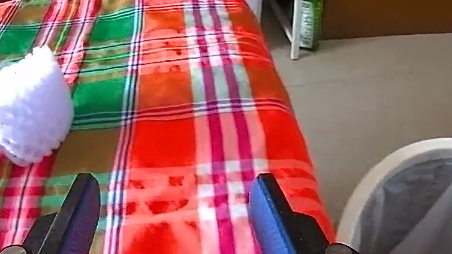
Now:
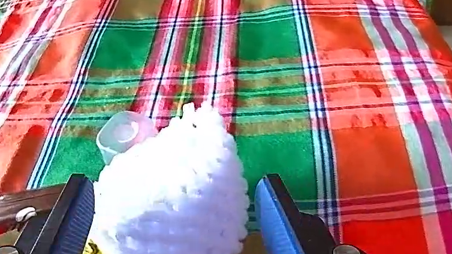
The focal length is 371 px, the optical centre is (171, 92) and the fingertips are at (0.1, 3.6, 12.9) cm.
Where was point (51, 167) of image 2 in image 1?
out of view
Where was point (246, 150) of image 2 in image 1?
[81, 90]
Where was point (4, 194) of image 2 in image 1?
out of view
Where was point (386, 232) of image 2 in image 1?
[164, 126]
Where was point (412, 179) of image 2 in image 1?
[190, 97]
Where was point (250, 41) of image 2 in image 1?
[100, 31]
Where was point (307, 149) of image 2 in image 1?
[120, 86]
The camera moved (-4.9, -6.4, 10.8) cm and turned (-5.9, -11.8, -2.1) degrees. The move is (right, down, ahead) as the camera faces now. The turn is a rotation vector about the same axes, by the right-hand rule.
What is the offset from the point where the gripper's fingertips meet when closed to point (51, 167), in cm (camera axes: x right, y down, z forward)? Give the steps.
In image 1: out of view, so can't triangulate
Depth ≈ 21.0 cm
Right of the camera ≈ -7.2 cm
Down from the camera ≈ 4.5 cm
From the fingertips = (right, down, depth) − fingertips = (-7.2, 4.5, 21.0) − (0.1, 3.6, 12.9) = (-7.3, 0.9, 8.1) cm
Is that point where the fingertips would close? no
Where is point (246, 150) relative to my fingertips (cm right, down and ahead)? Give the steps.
In image 1: (81, 90)
Lens distortion: small
Without the rotation = (81, 90) rotated by (5.9, 11.8, 2.1) degrees = (160, 50)
Shift in y = 50 − 150 = -100 px
Pixels from centre = 50 − 92 = -42 px
Depth = (focal length × move down − pixels from centre × move ahead) / shift = (371 × (-6.4) − (-42) × 10.8) / (-100) = (-2374.4 − (-453.6)) / (-100) = -1920.8 / (-100) = 19.2 cm
Right of the camera = (x − centre x) × depth / focal length = (246 − 171) × 19.2 / 371 = 3.9 cm
Down from the camera = (y − centre y) × depth / focal length = (150 − 92) × 19.2 / 371 = 3.0 cm
From the fingertips = (right, down, depth) − fingertips = (3.9, 3.0, 19.2) − (0.1, 3.6, 12.9) = (3.8, -0.6, 6.3) cm
Is that point where the fingertips would close? no
